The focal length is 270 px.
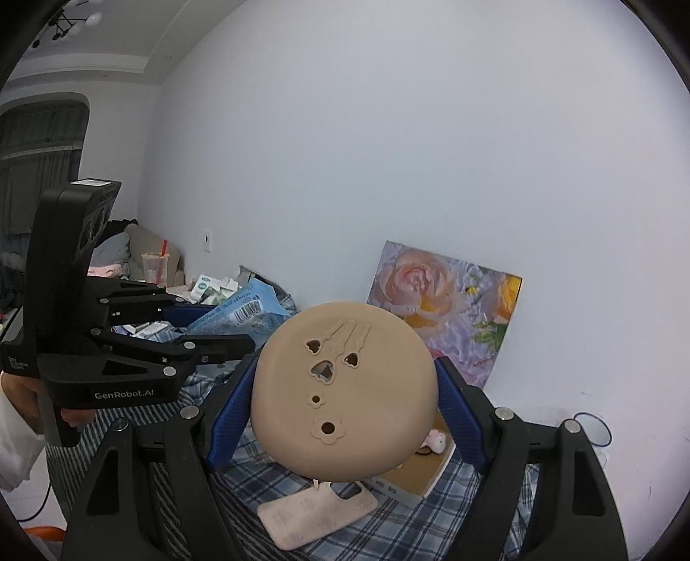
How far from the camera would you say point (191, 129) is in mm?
1166

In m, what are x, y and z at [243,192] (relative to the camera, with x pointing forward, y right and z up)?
(0.882, -0.373, 0.354)

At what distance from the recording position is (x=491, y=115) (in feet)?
1.306

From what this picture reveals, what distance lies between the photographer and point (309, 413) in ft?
0.293

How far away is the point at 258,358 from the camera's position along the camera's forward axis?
11.0 cm

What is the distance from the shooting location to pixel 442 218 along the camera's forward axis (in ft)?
1.649

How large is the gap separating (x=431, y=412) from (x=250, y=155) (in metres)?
0.997

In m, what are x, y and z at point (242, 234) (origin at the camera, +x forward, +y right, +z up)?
(0.905, -0.371, 0.196)

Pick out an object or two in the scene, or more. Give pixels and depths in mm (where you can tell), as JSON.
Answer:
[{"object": "pale phone case", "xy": [314, 513], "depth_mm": 233}, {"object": "open cardboard box", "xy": [426, 474], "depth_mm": 319}, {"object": "white enamel mug", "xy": [593, 429]}]

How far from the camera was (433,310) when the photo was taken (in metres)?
0.496

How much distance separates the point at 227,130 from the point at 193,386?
1042 millimetres

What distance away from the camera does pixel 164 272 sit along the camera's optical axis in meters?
0.647

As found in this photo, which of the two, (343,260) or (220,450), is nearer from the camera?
(220,450)

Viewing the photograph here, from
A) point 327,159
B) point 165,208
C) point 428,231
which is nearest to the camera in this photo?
point 428,231

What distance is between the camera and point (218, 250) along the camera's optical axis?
1.022 metres

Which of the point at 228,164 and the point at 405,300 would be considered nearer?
the point at 405,300

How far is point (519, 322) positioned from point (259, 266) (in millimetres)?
771

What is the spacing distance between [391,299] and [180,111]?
1.956 meters
